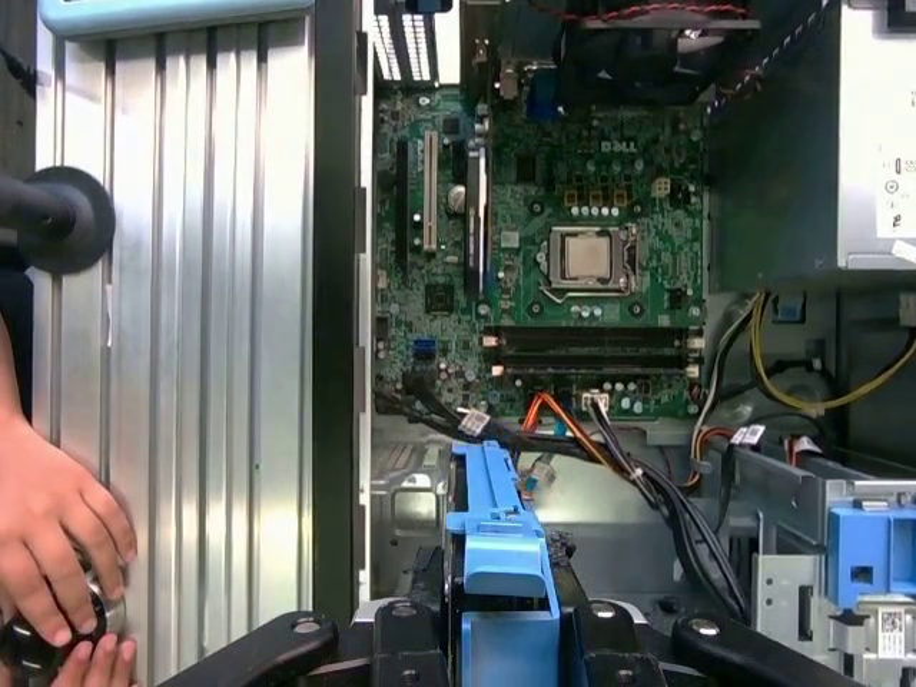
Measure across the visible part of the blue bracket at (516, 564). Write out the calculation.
True size ≈ 1.9 cm
Opposite edges: (463, 569), (549, 561)
Size in pixels = √((549 - 463)² + (569 - 561)²) = 86 px
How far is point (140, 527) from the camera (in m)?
0.44
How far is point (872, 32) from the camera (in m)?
0.28
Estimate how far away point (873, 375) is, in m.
0.39
